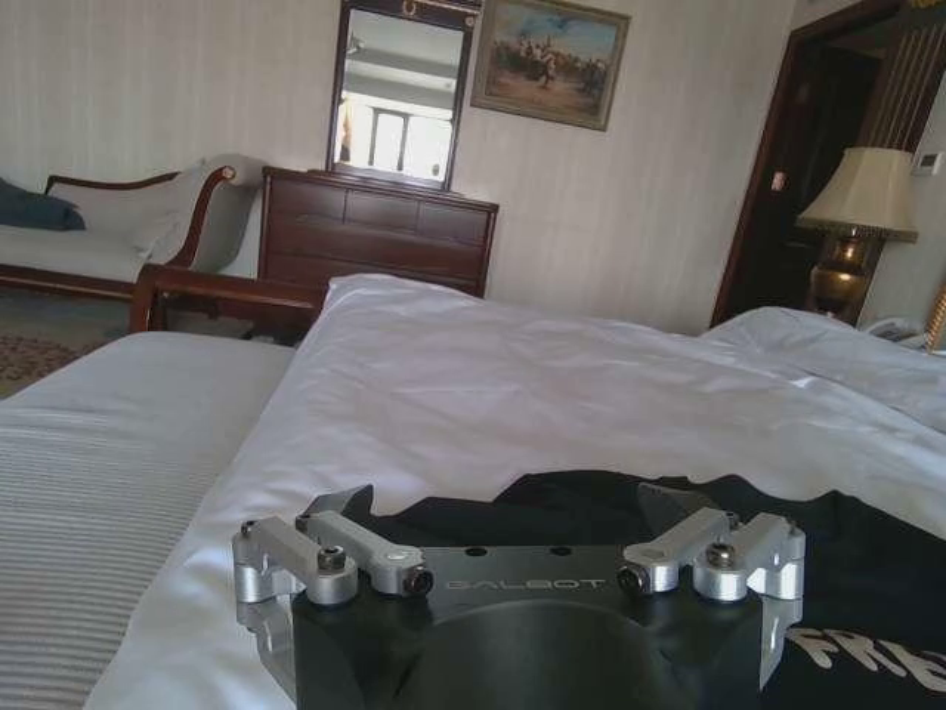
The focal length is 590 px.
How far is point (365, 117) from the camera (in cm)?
316.5
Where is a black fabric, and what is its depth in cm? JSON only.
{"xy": [865, 647], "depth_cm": 40.8}
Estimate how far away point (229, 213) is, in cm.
281.7
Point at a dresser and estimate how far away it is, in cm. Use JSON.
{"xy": [330, 225], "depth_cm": 289.1}
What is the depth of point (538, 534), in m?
0.438
